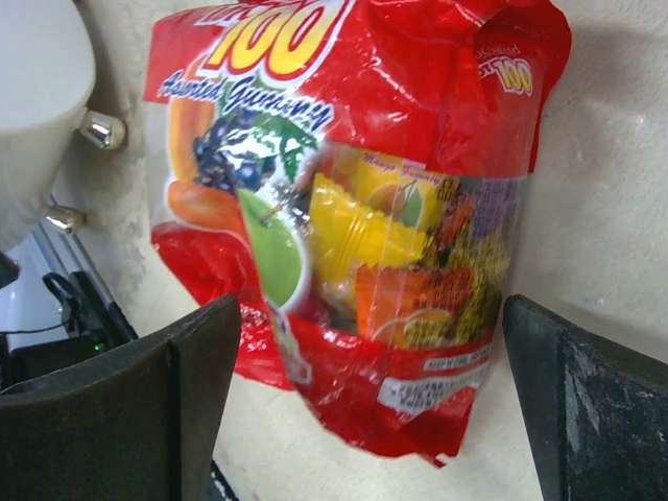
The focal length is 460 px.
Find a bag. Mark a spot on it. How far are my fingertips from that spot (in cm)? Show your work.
Where the fingertips would meet: at (372, 304), depth ~ 15.0 cm
Bag: at (344, 110), depth ~ 10.5 cm
Ahead = object depth - fingertip depth = 10.5 - 15.0 = -4.5 cm
Right of the fingertips ~ -0.6 cm
Down from the fingertips ~ -4.9 cm
Distance = sqrt(ahead**2 + right**2 + down**2) = sqrt((-4.5)**2 + (-0.6)**2 + (-4.9)**2) = 6.7 cm
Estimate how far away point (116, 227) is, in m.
0.38
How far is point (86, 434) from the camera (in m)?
0.07
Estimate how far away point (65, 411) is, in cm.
6.5
